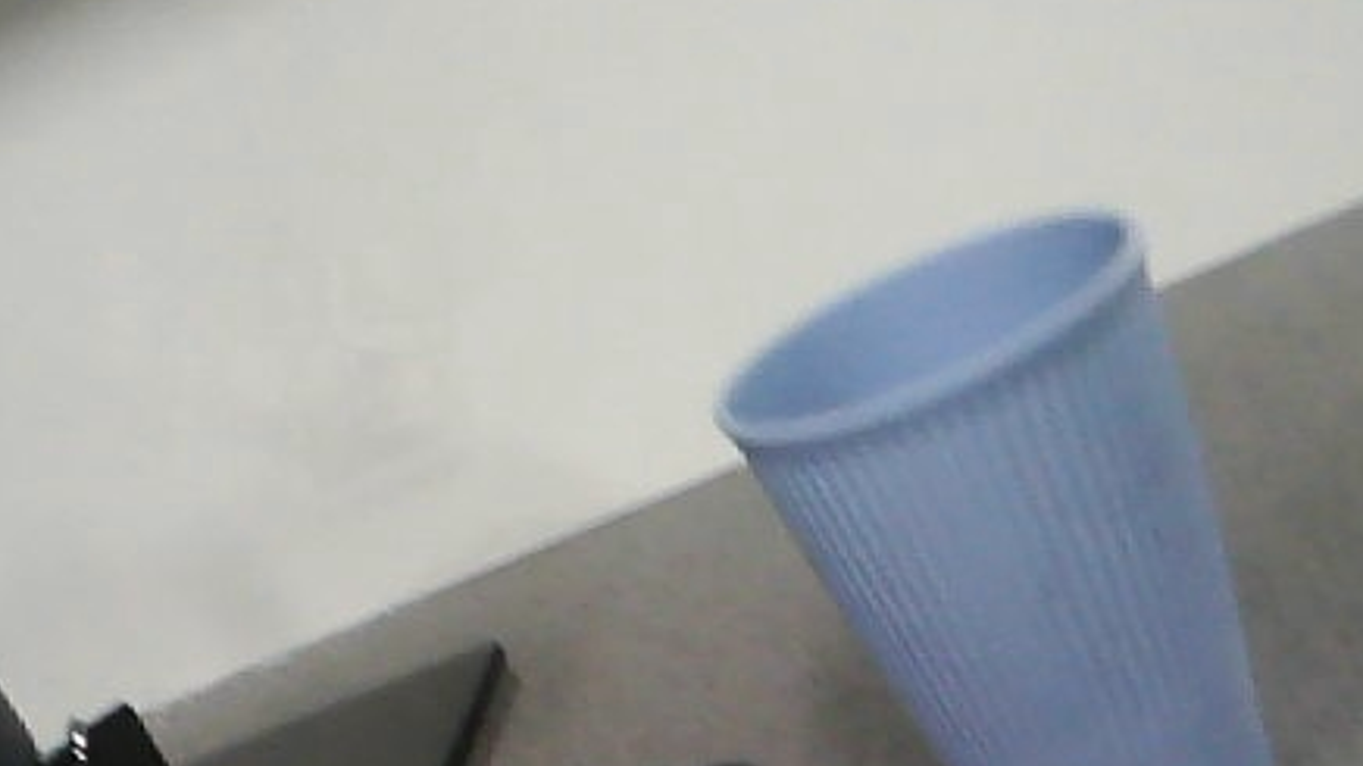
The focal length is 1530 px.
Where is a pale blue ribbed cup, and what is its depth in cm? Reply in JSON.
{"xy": [970, 439], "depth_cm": 24.2}
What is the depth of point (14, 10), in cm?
57.7
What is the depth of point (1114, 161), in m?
0.570
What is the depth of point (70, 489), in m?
0.645
